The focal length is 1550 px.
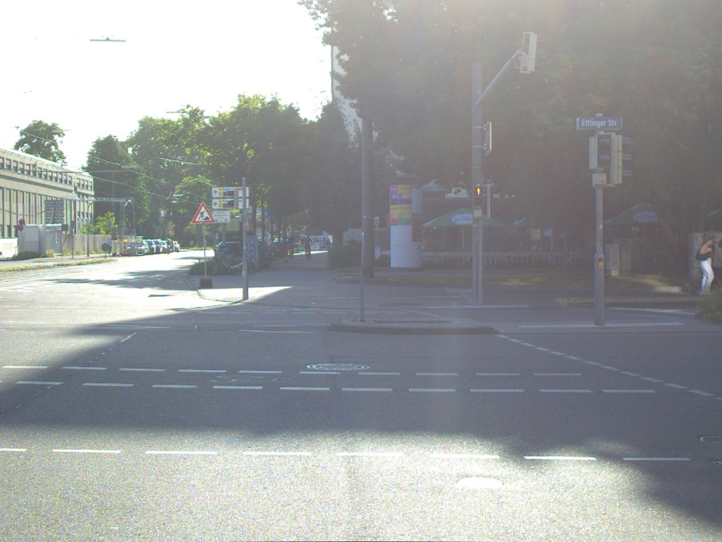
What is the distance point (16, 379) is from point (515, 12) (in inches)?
1556

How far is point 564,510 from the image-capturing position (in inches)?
369

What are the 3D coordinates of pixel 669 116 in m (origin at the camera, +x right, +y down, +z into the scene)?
(8.58, -4.25, 42.98)

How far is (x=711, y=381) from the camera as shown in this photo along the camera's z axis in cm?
1761

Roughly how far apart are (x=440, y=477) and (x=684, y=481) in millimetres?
1668

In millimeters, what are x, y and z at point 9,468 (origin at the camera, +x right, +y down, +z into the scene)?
(-2403, 1338, 10544)

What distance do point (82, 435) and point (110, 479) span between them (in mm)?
2396

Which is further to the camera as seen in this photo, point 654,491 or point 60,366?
point 60,366

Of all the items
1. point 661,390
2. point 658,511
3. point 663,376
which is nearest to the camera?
point 658,511

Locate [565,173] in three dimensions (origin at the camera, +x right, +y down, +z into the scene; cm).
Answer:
(630, -298, 4762)

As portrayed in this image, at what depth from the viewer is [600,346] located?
22.1 metres

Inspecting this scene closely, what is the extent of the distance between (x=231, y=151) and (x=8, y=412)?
216ft

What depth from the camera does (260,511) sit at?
9.16m

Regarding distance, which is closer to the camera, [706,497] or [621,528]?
[621,528]

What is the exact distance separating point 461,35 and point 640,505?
36.5 meters

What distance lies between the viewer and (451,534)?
8507mm

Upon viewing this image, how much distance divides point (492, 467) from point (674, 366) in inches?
344

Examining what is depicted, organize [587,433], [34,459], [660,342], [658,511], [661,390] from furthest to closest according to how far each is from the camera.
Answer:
[660,342] > [661,390] > [587,433] > [34,459] > [658,511]

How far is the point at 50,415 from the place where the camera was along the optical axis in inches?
539

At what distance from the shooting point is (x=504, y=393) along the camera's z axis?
16.4 meters

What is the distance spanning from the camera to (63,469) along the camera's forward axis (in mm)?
10642

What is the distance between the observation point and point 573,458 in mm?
11597

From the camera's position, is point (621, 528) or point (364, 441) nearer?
point (621, 528)
